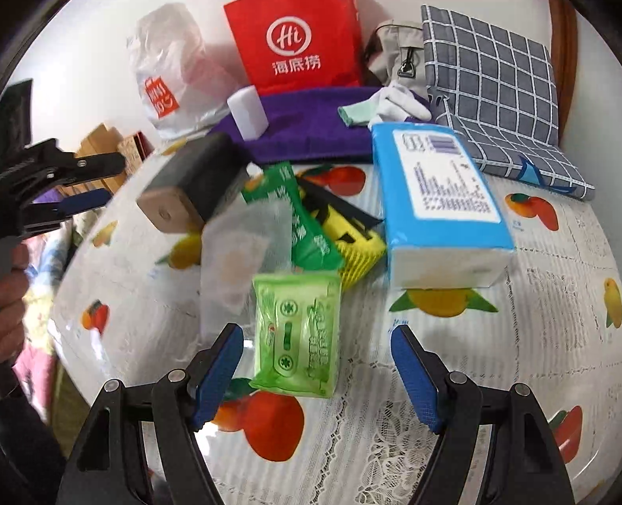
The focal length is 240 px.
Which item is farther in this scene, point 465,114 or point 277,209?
point 465,114

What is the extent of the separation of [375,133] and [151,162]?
0.49m

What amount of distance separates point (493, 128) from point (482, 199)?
0.27 m

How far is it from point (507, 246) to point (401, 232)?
72 millimetres

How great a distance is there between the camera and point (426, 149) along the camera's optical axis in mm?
175

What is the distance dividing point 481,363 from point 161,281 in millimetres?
295

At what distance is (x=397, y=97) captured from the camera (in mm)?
248

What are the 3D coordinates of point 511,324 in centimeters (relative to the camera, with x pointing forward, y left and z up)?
(13.3, -15.3, -5.3)

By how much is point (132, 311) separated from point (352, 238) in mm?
236

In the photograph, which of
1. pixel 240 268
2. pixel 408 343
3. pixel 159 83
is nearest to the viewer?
pixel 408 343

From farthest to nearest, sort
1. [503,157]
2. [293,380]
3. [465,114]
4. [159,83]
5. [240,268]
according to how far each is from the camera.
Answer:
[159,83], [465,114], [503,157], [240,268], [293,380]

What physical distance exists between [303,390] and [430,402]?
77 mm

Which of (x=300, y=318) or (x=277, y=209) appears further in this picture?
(x=277, y=209)

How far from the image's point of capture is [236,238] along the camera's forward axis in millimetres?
190

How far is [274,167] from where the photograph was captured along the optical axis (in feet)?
0.71

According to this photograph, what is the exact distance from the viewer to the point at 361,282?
0.591 ft

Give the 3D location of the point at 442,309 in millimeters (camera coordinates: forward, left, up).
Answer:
(154, -95, -41)

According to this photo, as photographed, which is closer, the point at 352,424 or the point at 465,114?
the point at 352,424

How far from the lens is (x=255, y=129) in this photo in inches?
13.20

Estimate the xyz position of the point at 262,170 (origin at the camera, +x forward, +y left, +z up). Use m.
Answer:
(0.268, 0.057, 0.096)

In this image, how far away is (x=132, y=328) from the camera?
193 mm

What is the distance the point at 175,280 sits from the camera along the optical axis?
0.22 metres

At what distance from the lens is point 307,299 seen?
132 millimetres
